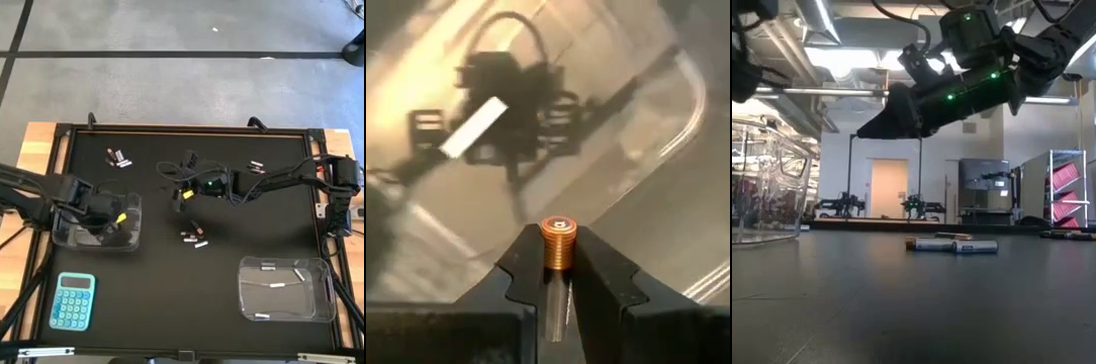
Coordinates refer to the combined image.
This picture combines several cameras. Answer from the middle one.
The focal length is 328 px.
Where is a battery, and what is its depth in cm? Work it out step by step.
Pixel: (558, 243)
Edge pixels: (559, 217), (559, 270)
Apparent size = 270 - 217 = 53 px
Physical size ≈ 1.5 cm
Distance = focal length · physical size / apparent size = 328 · 1.5 / 53 = 9.3 cm
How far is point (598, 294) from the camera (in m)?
0.072
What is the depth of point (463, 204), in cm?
18.9
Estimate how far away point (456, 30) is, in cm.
16.0
